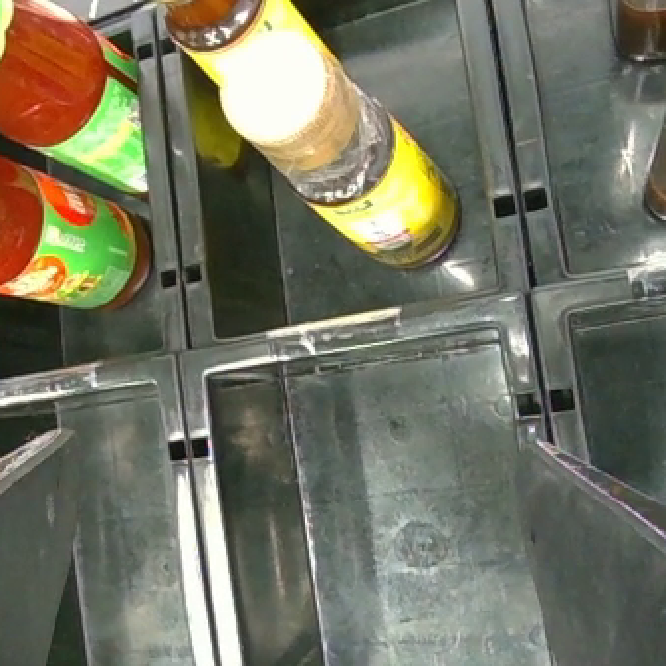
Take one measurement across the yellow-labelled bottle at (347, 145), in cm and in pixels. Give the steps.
Physical size ~ 3.4 cm
Edges: (299, 194), (383, 110)
Apparent size = sqrt((383 - 299)**2 + (194 - 110)**2) = 119 px
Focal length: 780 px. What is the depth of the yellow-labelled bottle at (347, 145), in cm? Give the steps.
Depth = focal length * physical size / apparent size = 780 * 3.4 / 119 = 22.3 cm
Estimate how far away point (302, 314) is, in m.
0.347
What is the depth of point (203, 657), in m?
0.271
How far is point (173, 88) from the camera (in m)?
0.290
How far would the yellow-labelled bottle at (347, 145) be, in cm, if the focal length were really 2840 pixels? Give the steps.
Depth = focal length * physical size / apparent size = 2840 * 3.4 / 119 = 81.1 cm
